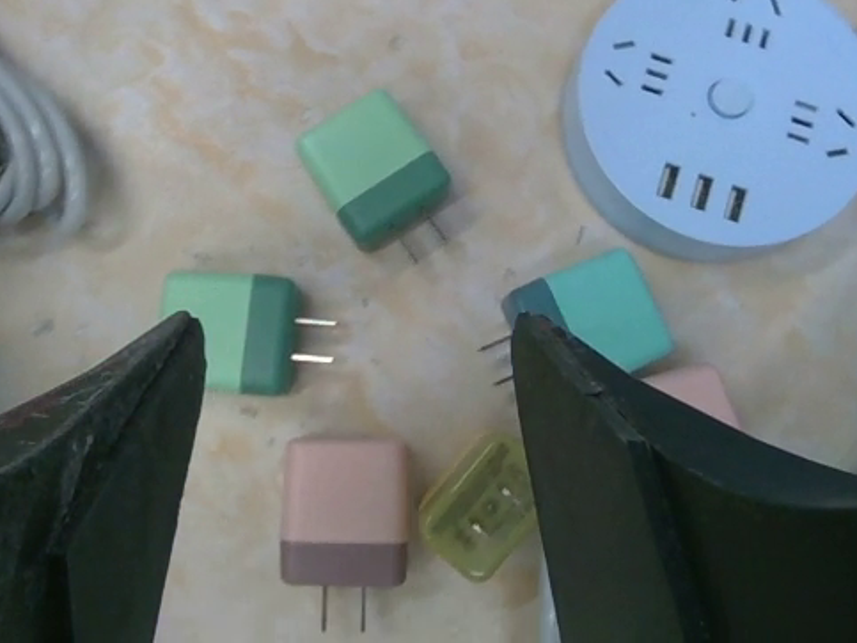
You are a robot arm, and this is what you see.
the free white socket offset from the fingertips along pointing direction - 12.6 centimetres.
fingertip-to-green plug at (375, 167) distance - 12.8 centimetres.
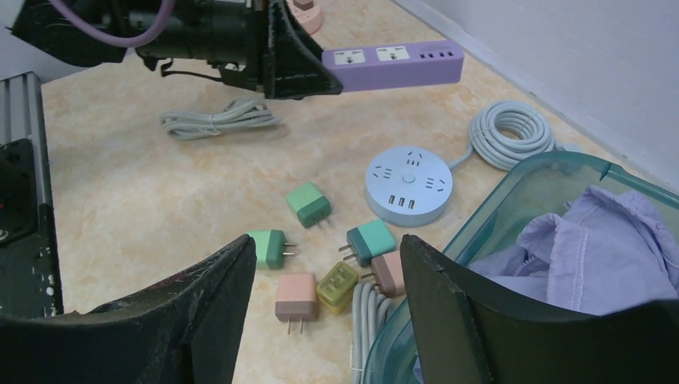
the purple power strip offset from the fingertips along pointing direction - 27.4 centimetres.
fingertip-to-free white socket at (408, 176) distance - 30.3 centimetres.
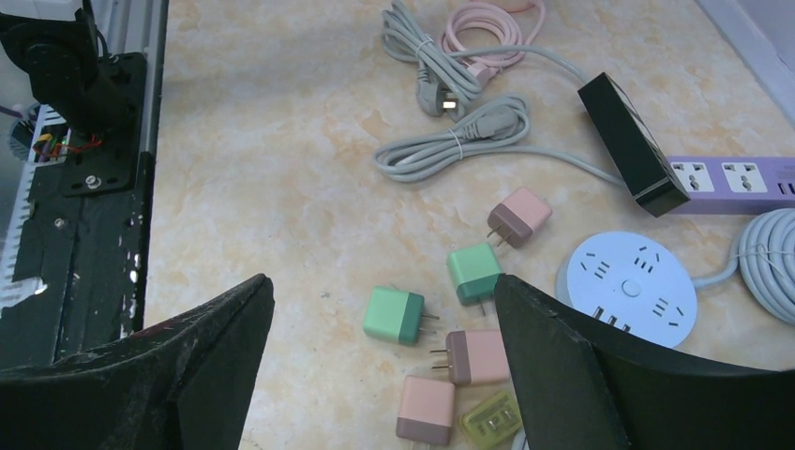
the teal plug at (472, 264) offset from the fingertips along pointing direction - 12.4 centimetres.
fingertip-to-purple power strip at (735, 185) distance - 40.5 centimetres.
